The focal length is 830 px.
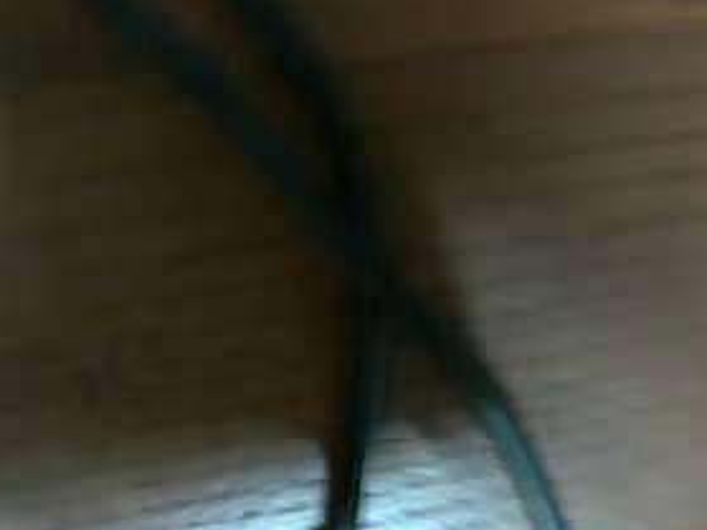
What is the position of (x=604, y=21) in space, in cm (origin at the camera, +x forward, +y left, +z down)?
(10.4, -3.2, -3.1)

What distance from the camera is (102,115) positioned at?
102mm

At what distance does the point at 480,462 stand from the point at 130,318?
0.049 meters

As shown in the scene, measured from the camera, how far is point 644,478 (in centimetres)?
11.4

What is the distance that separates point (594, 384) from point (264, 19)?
2.50 inches

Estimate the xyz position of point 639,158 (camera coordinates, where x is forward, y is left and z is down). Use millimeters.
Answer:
(107, -38, -14)

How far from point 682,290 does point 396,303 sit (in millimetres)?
40

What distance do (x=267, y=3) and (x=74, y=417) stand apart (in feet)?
0.182

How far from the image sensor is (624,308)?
0.110 meters

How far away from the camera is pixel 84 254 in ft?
0.343

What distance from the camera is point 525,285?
0.356 ft

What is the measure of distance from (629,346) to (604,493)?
0.073 feet

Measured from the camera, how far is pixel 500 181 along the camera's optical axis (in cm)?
10.6

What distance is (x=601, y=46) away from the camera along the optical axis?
0.341ft

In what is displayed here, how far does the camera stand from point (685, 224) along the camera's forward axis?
0.108 m

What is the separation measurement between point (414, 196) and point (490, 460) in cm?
3.8

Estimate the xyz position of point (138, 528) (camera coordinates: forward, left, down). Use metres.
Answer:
(0.110, 0.028, 0.034)

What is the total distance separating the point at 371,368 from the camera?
10.9 cm
